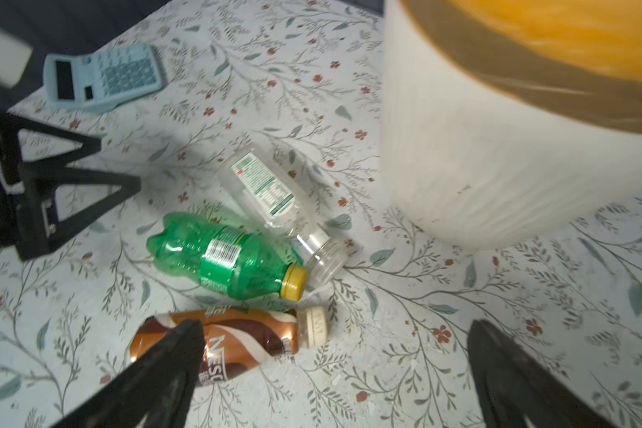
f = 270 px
Query: To line up with the gripper, should the green bottle at pixel (217, 255) travel right or left across the picture?
Result: Right
Query: Does the brown bottle at pixel (247, 335) lie more than 30 cm away from the gripper's fingertips in a direct line?
Result: No
Query: Is 30 cm of forward travel enough to carry the fingertips beyond the point where they line up with the green bottle at pixel (217, 255)?
Result: Yes
Query: Which way, up or down in the image, would the brown bottle at pixel (247, 335) have to slide to end up at the green bottle at pixel (217, 255)?
Result: Up
